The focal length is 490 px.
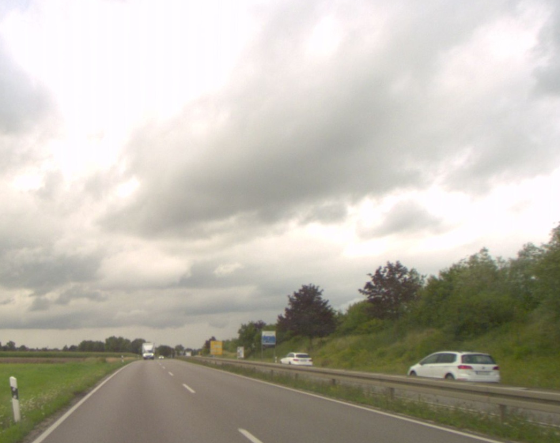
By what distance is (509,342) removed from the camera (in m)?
34.5

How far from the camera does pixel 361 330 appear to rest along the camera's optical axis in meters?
68.0

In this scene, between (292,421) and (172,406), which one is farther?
(172,406)

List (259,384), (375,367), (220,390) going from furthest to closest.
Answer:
(375,367) → (259,384) → (220,390)

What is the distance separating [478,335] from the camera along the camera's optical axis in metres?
39.2

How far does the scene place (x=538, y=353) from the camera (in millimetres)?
31337

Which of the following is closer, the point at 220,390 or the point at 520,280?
the point at 220,390

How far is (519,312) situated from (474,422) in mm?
29748

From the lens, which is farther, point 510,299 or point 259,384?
point 510,299

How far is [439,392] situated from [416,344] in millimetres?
33372

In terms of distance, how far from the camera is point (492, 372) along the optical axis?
20.2 metres

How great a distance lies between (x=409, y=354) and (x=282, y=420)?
33329mm

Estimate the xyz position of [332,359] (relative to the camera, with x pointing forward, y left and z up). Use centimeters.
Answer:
(5420, -533, -1458)

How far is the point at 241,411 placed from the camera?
11866mm

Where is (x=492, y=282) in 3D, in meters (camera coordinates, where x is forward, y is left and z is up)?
(42.31, -14.77, -5.06)

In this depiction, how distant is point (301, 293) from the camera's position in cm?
7032

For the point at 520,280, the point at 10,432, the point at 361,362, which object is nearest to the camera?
the point at 10,432

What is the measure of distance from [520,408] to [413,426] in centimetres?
193

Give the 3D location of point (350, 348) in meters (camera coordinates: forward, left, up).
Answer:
(55.77, -7.24, -13.71)

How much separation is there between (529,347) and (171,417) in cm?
2668

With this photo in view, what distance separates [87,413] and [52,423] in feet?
5.56

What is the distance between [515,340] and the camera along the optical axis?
3479 cm

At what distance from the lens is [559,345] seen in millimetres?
31154
